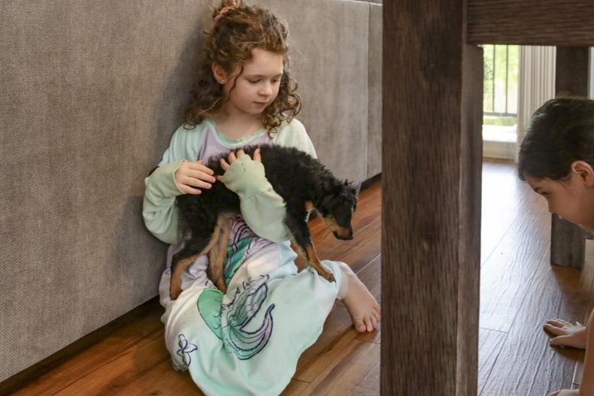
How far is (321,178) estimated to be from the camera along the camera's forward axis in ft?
4.45

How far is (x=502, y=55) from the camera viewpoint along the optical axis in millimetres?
3822

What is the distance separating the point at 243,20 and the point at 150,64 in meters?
0.21

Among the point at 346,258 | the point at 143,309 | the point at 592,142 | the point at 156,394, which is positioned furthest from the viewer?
the point at 346,258

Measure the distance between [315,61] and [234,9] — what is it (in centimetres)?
69

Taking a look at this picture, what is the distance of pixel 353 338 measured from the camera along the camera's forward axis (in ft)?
4.79

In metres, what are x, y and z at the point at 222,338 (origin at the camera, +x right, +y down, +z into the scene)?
(-0.14, 0.27, 1.33)

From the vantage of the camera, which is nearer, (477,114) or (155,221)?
(477,114)

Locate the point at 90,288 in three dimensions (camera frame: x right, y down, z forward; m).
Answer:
(-0.39, 0.17, 1.33)

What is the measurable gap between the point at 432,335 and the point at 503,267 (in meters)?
1.16

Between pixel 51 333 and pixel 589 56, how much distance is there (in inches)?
53.4

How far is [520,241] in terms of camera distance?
207cm

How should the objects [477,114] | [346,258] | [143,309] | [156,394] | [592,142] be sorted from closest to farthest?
[477,114]
[592,142]
[156,394]
[143,309]
[346,258]

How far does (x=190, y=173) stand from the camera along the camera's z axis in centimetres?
137

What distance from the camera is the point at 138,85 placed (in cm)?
139

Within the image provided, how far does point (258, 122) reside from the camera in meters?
1.55

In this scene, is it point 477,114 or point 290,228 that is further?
point 290,228

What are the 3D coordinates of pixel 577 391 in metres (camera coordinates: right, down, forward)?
(0.47, 0.32, 1.14)

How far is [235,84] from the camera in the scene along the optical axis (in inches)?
57.2

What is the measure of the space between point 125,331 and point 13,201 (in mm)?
464

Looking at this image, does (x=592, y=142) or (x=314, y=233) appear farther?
(x=314, y=233)

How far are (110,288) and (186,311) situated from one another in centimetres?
16

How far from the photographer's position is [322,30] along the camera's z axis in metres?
2.17
